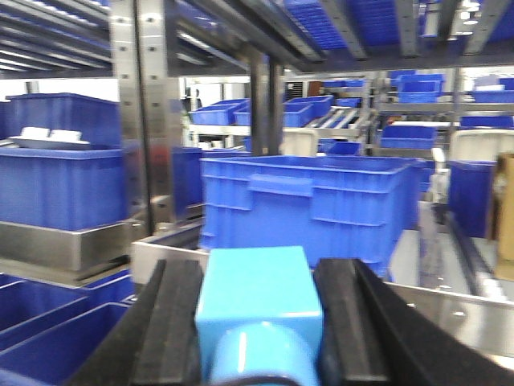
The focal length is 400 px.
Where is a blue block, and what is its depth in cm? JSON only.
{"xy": [259, 317], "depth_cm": 9.1}
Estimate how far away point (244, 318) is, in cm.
9.0
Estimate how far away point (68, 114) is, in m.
1.291
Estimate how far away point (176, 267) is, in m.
0.112
